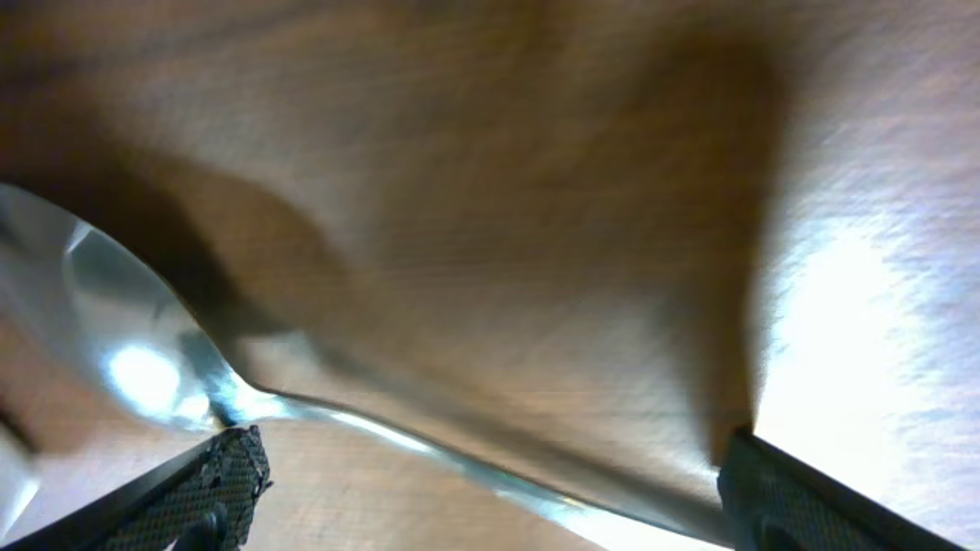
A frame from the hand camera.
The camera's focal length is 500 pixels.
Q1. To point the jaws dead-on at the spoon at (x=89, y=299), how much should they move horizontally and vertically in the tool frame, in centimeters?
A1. To center the spoon at (x=89, y=299) on the tool axis, the gripper moves 7.6 cm left and 2.7 cm up.

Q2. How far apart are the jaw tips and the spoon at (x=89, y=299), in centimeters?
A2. Measured from the fingertips, the spoon at (x=89, y=299) is 8.2 cm away.

